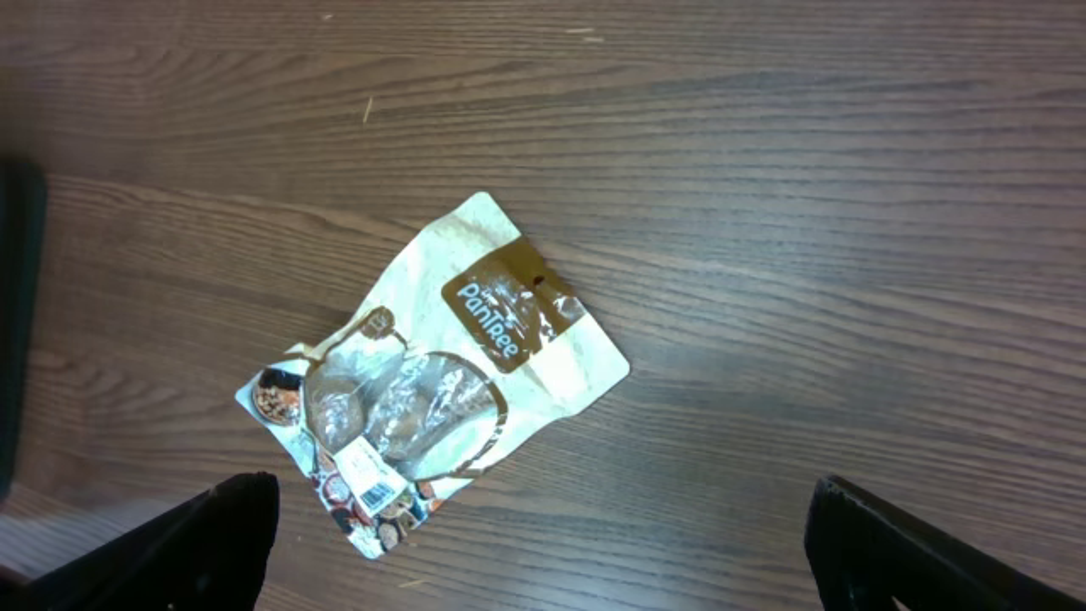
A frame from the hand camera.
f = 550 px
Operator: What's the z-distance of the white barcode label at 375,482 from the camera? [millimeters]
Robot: 368 mm
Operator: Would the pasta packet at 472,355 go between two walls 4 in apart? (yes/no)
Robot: no
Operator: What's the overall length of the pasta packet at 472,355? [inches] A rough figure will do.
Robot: 9 in
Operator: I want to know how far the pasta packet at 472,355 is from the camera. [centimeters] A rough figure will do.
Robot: 35 cm
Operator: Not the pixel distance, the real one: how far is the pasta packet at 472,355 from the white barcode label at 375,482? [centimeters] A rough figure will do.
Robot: 11 cm
